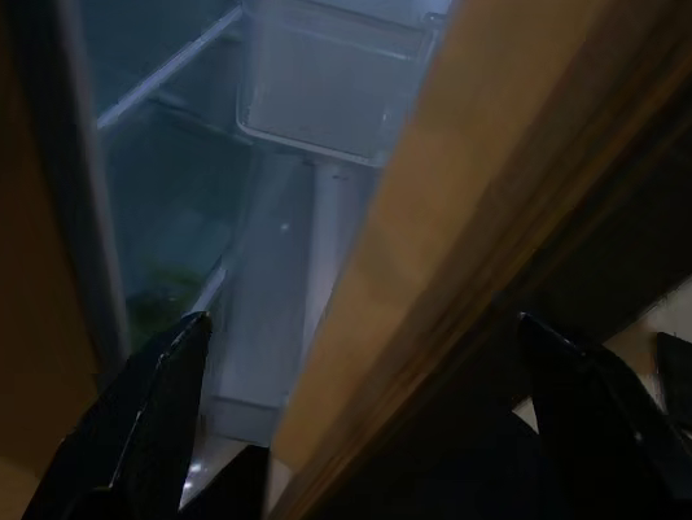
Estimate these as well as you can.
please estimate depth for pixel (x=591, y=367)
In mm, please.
Roughly 85 mm from the viewpoint.
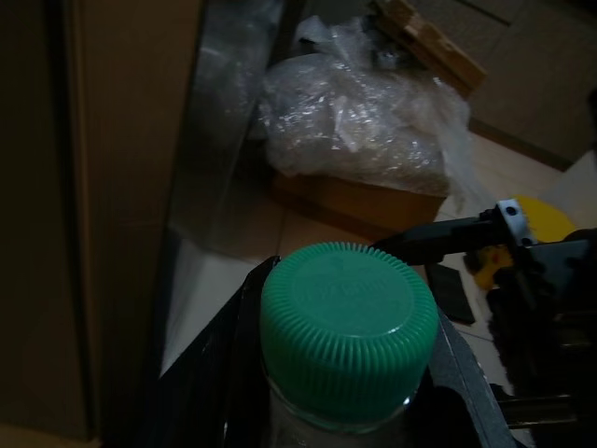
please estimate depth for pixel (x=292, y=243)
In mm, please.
Roughly 1097 mm from the viewpoint.
